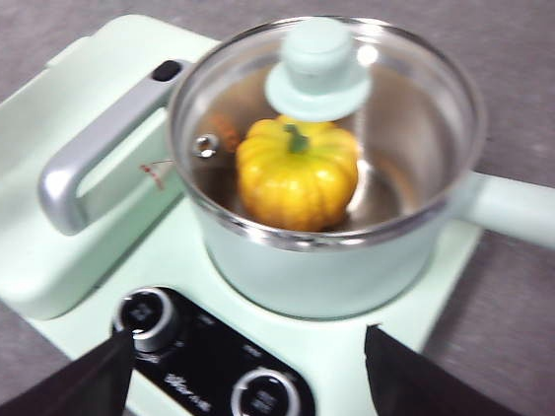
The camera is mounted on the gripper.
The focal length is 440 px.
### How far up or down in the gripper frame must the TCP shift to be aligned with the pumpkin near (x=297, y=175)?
1.0 centimetres up

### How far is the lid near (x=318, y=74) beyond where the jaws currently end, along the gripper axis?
10.8 centimetres

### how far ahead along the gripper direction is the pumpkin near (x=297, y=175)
15.2 centimetres

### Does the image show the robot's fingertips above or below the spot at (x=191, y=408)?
above

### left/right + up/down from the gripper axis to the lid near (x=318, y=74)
3.1 centimetres right, 6.7 centimetres up

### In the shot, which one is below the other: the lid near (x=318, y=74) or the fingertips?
the fingertips

